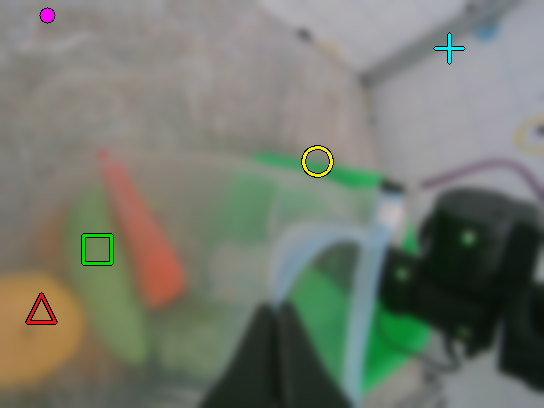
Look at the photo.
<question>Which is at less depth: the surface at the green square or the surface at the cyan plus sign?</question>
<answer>The surface at the green square.</answer>
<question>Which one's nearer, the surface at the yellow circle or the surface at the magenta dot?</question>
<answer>The surface at the magenta dot.</answer>
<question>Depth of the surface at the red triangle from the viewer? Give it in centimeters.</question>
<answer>Approx. 21.8 cm.</answer>
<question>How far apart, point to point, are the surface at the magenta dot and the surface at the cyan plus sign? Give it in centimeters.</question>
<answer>Approx. 78.2 cm.</answer>
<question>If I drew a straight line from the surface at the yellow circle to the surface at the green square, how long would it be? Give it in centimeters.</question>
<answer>Approx. 41.8 cm.</answer>
